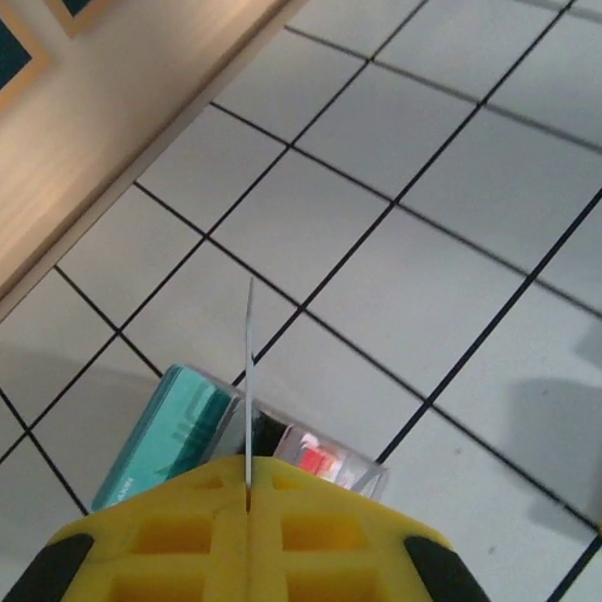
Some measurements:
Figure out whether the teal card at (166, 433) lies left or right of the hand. left
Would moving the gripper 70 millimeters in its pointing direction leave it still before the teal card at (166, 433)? Yes.
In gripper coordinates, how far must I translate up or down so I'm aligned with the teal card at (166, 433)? 102 millimeters down.
